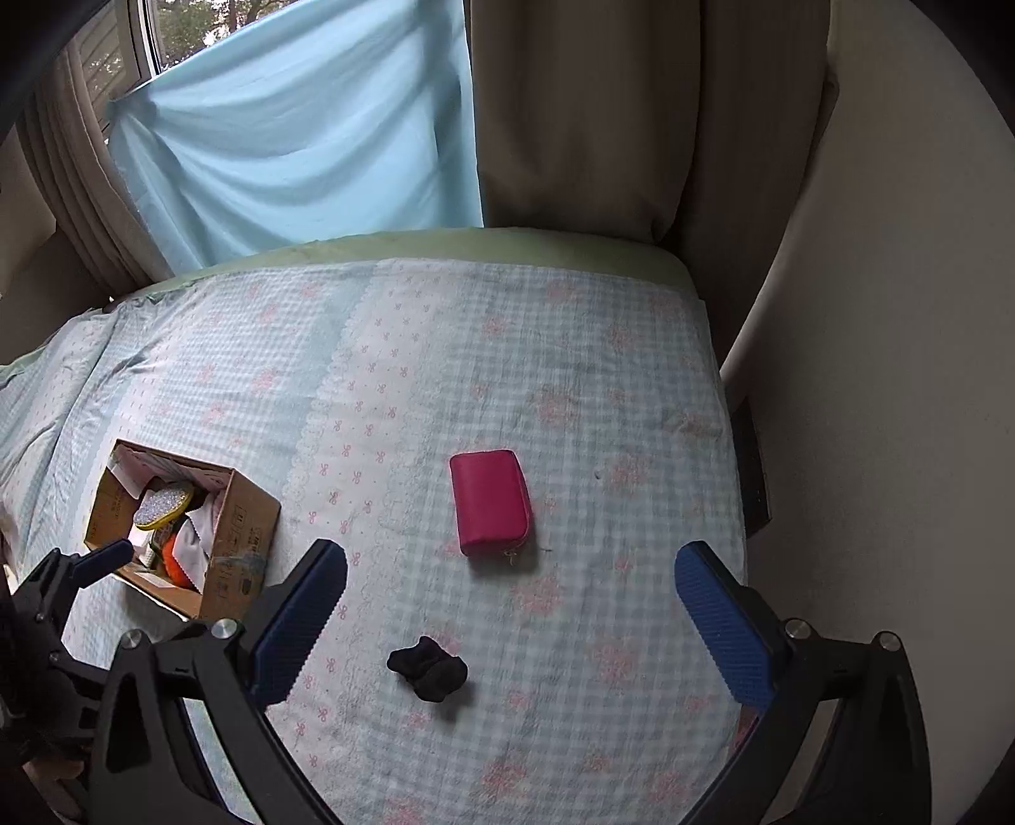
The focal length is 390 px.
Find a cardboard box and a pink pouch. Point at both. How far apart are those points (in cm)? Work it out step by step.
Cardboard box: pixel (248, 516), depth: about 35.5 cm
Pink pouch: pixel (488, 482), depth: about 37.5 cm
Difference across the image: about 27.2 cm
Depth difference = 37.5 - 35.5 = 2.0 cm
Distance = sqrt(difference across the image^2 + depth difference^2) = sqrt(27.2^2 + 2.0^2) = 27.3 cm
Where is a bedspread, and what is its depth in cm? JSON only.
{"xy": [340, 385], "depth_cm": 50.1}
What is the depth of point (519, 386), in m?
0.479
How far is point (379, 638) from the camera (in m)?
0.342
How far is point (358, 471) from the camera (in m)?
0.438
